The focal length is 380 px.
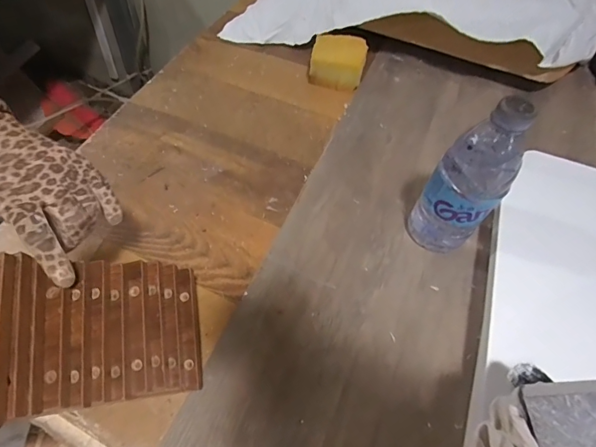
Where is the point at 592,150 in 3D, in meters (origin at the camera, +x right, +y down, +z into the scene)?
(0.432, -0.107, 0.608)

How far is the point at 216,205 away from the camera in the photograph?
0.50 meters

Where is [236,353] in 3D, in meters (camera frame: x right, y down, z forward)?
(-0.063, 0.132, 0.382)

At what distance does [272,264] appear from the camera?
0.45 m

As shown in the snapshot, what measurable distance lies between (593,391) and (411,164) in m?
0.37

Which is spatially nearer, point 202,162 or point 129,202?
point 129,202

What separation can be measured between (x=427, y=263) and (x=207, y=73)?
1.583 ft

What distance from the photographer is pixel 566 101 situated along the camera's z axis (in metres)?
0.66

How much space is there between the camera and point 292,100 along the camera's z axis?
2.084 feet

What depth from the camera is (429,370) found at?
1.313 feet

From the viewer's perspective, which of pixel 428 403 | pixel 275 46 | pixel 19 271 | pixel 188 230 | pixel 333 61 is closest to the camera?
pixel 19 271

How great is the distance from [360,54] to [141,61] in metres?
1.16

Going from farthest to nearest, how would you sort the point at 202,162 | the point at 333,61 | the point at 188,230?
the point at 333,61, the point at 202,162, the point at 188,230

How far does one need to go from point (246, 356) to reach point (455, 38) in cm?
57.4

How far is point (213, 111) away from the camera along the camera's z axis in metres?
0.59

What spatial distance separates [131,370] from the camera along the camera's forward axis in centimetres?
30.9

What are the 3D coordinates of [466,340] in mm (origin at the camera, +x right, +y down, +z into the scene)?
(175, 123, 420)

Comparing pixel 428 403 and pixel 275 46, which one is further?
pixel 275 46

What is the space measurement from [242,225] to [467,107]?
404mm

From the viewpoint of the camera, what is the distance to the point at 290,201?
1.672 ft

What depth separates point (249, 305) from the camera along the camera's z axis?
0.41 metres

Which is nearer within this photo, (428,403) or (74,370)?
(74,370)

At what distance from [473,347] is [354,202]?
0.21 m
